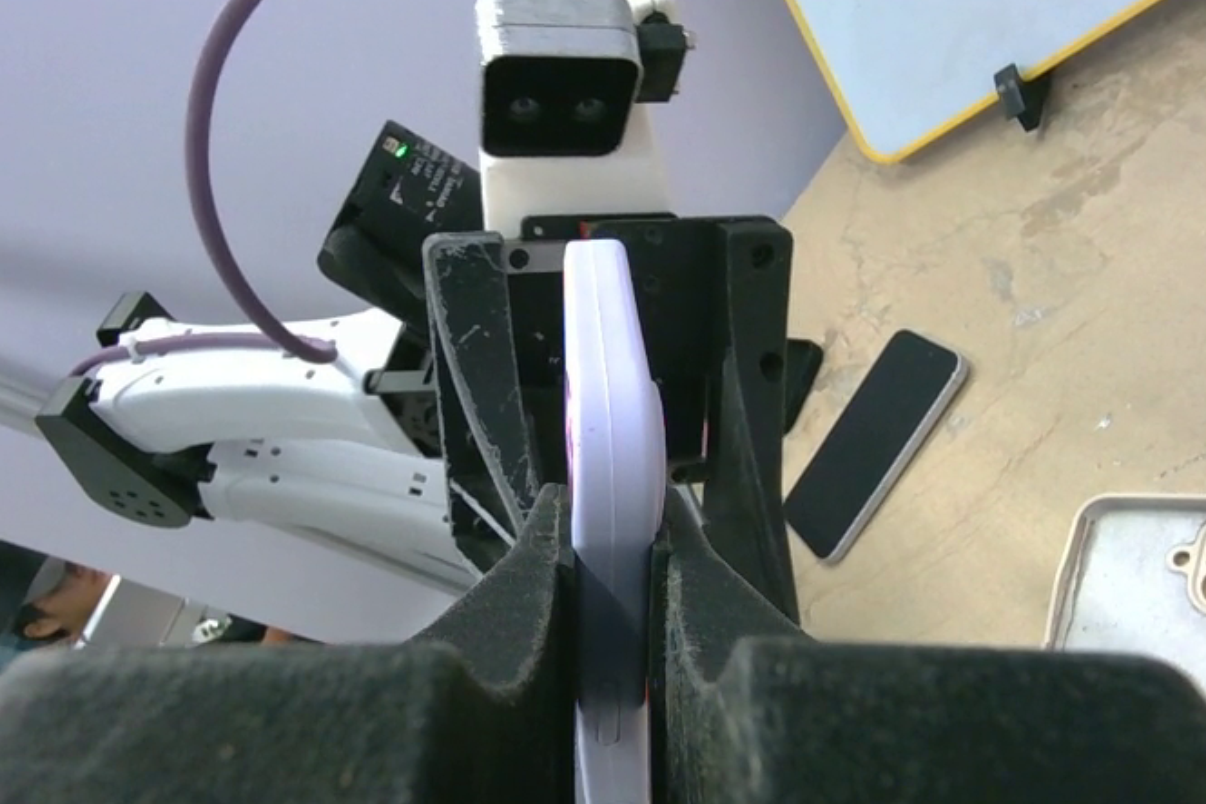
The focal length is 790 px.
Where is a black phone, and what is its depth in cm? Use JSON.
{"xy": [916, 376], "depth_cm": 46.8}
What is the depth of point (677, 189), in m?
0.722
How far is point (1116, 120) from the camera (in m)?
0.434
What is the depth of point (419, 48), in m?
0.633
